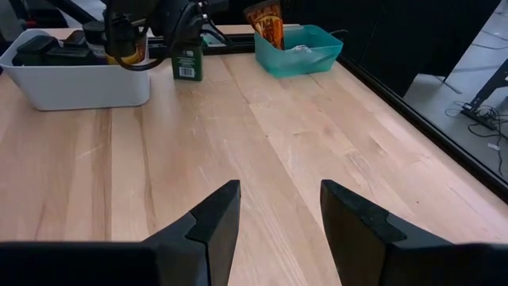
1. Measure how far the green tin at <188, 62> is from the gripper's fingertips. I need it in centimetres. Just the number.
43.8
